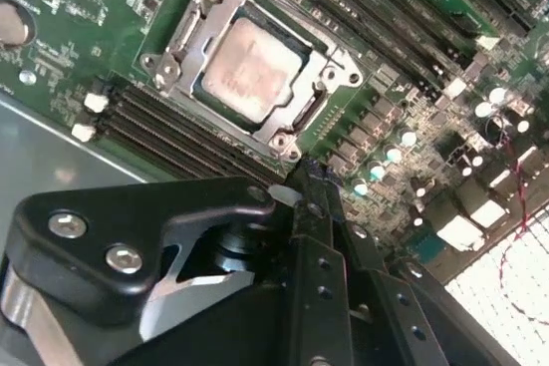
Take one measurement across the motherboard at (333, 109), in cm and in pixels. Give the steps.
Actual size: about 28.8 cm
Edge pixels: (31, 109), (542, 109)
Size in the image = 542 - 31 = 511 px
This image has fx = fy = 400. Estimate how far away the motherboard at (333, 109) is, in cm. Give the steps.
Distance = focal length * actual size / size in the image = 400 * 28.8 / 511 = 22.5 cm
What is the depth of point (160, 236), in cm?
8.0
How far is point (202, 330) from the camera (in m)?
0.069
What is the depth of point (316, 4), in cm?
19.0
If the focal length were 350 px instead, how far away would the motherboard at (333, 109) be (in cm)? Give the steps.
Distance = focal length * actual size / size in the image = 350 * 28.8 / 511 = 19.7 cm
